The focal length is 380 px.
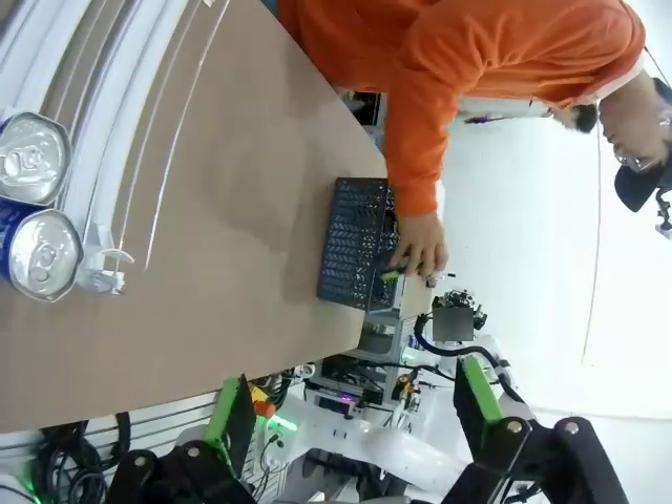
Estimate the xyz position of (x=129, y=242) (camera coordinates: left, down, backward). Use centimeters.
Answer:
(23.4, -3.3, -37.0)

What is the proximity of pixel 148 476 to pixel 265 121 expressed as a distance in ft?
1.842

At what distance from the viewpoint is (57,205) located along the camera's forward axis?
0.886ft

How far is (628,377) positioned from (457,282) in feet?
6.807

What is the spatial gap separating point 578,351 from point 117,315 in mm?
3854

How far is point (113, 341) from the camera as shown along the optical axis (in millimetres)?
365

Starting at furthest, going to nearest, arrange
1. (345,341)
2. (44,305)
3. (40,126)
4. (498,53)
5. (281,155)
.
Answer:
(345,341), (281,155), (498,53), (44,305), (40,126)

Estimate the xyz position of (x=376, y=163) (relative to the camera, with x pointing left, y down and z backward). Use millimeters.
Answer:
(-95, -315, -1067)

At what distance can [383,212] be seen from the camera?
771mm

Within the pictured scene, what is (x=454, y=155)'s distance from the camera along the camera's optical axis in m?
3.936

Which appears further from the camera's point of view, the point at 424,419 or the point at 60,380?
the point at 424,419

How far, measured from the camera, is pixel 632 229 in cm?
302.8

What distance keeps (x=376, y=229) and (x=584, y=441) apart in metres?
0.714

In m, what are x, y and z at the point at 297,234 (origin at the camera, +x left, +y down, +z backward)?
(0.088, -0.071, -0.721)

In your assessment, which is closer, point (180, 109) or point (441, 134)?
point (180, 109)

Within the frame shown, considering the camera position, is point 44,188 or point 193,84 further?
point 193,84

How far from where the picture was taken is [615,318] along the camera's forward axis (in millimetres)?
3039

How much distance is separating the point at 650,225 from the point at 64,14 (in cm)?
432.9

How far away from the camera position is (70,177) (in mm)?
280

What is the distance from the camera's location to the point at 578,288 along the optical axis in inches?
127.79

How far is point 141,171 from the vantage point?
365 mm

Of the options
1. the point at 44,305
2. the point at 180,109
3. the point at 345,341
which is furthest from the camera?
the point at 345,341

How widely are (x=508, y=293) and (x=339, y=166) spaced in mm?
3197
